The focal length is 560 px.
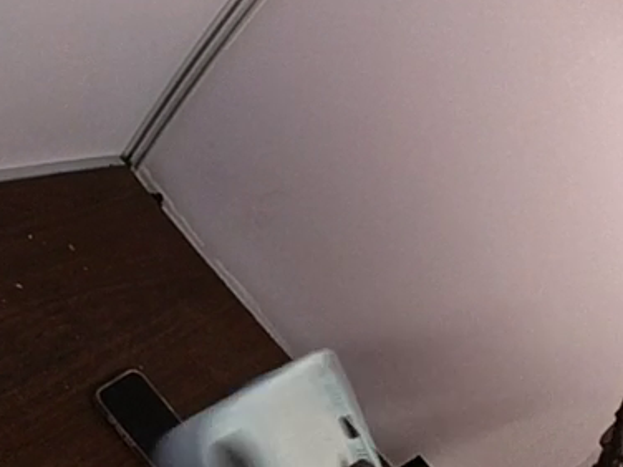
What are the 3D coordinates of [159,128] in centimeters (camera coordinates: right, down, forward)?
(-26.0, -18.2, 92.6)

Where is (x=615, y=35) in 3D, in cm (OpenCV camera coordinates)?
(39.6, -26.2, 62.6)

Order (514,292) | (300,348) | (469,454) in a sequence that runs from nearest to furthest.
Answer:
1. (514,292)
2. (469,454)
3. (300,348)

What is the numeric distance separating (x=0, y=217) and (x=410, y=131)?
0.56 metres

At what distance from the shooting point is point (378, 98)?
0.78m

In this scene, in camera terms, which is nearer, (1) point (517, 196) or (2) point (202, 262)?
(1) point (517, 196)

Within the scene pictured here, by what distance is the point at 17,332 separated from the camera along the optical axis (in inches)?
21.09

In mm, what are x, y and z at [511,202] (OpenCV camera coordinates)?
(270, -43, 723)

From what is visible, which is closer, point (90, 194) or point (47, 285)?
point (47, 285)

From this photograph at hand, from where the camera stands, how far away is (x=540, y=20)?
0.66m

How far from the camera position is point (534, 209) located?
710 millimetres

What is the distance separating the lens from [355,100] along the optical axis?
79.1 centimetres

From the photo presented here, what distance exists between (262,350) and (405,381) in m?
0.23

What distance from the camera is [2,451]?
0.43 metres

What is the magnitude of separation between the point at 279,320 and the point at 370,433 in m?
0.24

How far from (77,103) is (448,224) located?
551 mm

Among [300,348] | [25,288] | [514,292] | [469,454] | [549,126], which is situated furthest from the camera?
[300,348]

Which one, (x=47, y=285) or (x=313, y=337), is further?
(x=313, y=337)

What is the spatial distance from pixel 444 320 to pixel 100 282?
1.578ft

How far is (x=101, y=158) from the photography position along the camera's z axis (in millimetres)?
886

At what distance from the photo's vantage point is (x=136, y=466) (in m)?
0.52

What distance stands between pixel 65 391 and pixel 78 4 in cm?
44.3

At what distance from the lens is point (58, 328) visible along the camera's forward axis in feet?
1.90
